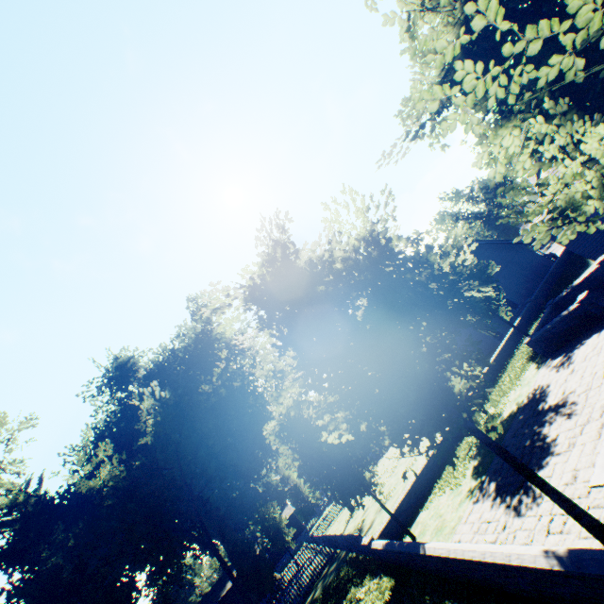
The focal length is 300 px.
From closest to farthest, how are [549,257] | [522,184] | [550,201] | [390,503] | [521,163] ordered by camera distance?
[550,201]
[521,163]
[522,184]
[390,503]
[549,257]

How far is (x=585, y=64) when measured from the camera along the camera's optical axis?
2.45m

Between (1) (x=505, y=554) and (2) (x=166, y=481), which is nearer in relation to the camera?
(1) (x=505, y=554)

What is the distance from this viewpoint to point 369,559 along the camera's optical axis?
14.8 meters

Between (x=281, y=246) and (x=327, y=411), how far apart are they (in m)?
3.92

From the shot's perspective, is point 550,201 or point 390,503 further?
point 390,503

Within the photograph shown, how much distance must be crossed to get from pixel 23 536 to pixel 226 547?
67.8 ft

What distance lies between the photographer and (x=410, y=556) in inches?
379

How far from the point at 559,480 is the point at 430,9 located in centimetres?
948

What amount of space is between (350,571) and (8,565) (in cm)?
3129

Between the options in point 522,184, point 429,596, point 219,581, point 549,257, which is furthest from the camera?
point 219,581

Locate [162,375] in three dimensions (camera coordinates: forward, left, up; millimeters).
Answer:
(39875, 18380, -9657)

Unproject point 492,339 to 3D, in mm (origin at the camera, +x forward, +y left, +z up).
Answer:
(26766, -16854, -3304)

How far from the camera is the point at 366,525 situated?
68.1 ft

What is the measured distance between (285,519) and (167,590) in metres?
13.8

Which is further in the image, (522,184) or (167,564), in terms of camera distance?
(167,564)

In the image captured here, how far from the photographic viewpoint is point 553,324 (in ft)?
41.6

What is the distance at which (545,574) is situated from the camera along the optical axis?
472 centimetres

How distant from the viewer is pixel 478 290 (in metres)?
18.8

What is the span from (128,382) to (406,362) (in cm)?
4212

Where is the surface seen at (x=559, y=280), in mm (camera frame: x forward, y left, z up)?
(23328, -19865, 1640)

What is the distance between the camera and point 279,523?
36.7 m

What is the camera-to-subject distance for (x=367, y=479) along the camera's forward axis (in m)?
13.6
